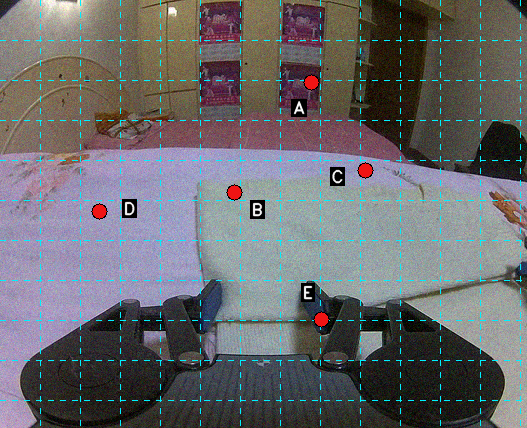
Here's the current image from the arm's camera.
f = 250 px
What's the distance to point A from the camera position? roughly 81.7 inches
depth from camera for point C roughly 12.2 inches
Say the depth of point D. roughly 8.3 inches
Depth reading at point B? roughly 8.7 inches
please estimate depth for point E roughly 4.2 inches
